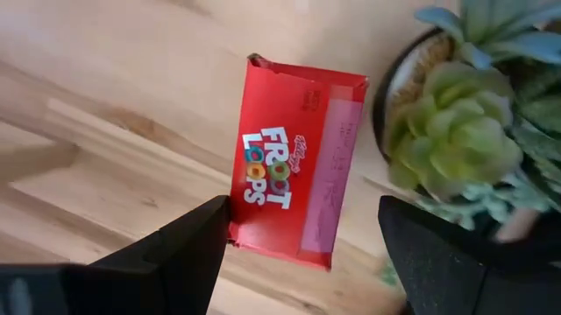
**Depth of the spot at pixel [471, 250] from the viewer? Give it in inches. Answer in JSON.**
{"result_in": 2.6}

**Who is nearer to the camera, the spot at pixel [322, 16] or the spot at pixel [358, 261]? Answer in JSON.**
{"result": "spot at pixel [322, 16]"}

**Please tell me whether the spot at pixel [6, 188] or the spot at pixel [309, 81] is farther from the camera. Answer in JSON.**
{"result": "spot at pixel [6, 188]"}

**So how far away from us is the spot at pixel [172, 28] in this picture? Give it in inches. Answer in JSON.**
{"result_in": 8.3}

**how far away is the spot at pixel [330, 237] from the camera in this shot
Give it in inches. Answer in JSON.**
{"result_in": 4.1}

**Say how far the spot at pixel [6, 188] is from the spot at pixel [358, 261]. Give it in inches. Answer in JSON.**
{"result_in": 12.1}

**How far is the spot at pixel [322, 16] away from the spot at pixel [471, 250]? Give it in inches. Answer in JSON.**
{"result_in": 7.4}

